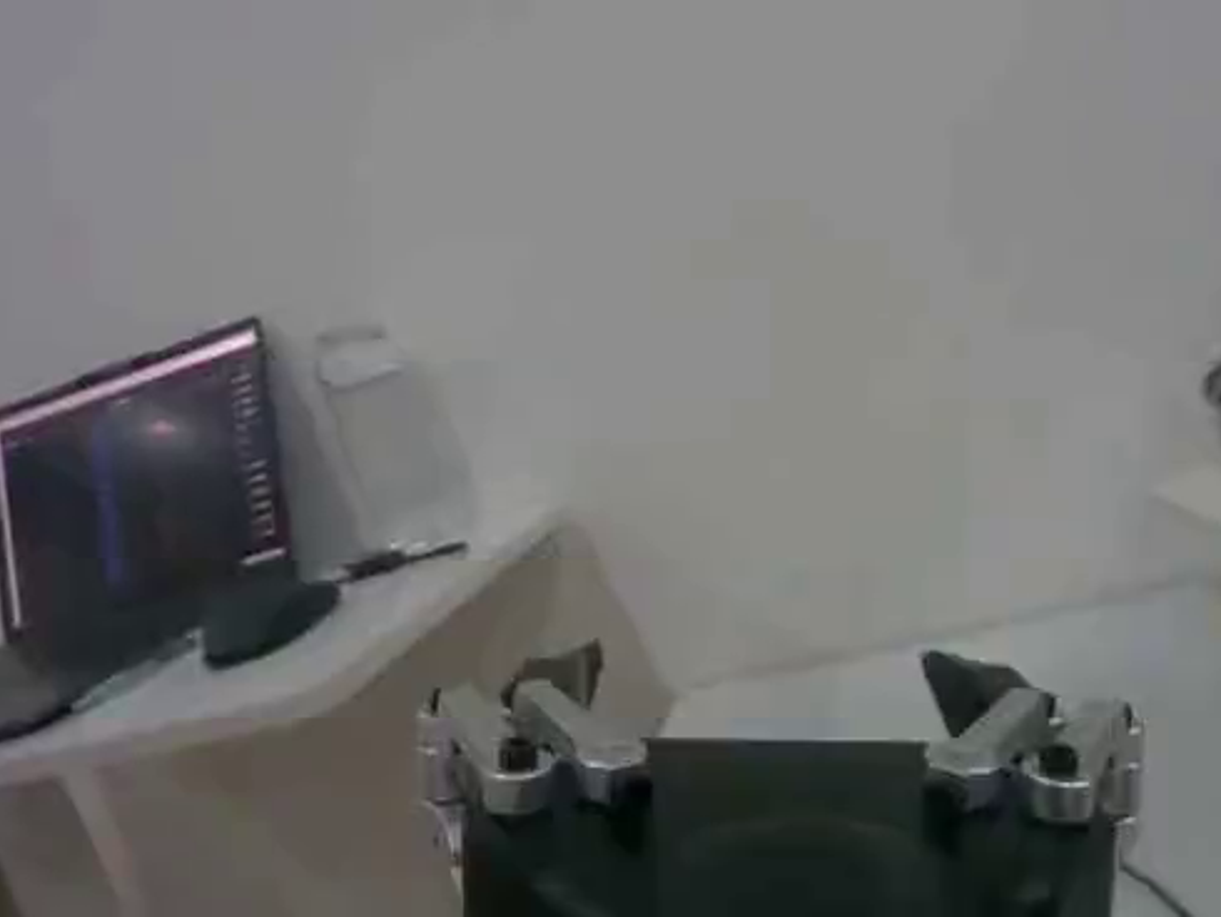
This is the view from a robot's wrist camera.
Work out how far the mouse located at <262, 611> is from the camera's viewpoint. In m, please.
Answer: 0.539m
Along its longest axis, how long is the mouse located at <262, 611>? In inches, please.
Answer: 3.8in
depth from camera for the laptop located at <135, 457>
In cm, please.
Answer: 82.4cm
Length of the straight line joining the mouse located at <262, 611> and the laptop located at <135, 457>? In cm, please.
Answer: 42.0cm
